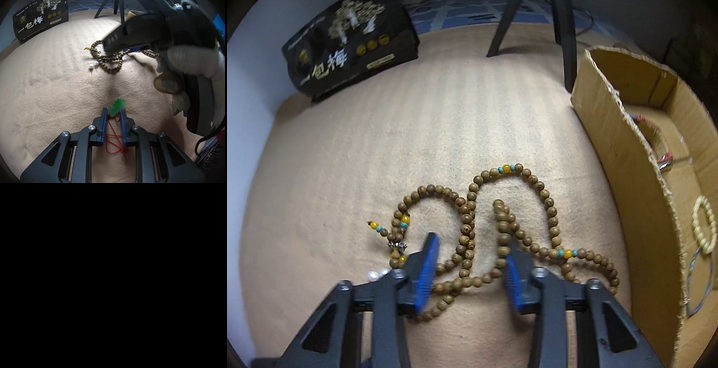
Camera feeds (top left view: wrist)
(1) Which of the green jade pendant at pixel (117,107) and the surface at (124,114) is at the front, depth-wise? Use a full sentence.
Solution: Looking at the green jade pendant at pixel (117,107) and the surface at (124,114), the camera sits closer to the surface at (124,114).
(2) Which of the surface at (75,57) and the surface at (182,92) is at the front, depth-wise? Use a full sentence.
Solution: Looking at the surface at (75,57) and the surface at (182,92), the camera sits closer to the surface at (182,92).
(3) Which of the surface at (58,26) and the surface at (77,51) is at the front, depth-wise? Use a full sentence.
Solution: Looking at the surface at (58,26) and the surface at (77,51), the camera sits closer to the surface at (77,51).
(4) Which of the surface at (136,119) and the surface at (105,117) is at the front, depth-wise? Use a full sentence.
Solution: Looking at the surface at (136,119) and the surface at (105,117), the camera sits closer to the surface at (105,117).
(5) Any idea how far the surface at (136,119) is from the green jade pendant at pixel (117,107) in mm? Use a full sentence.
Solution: The surface at (136,119) and the green jade pendant at pixel (117,107) are 36 millimeters apart.
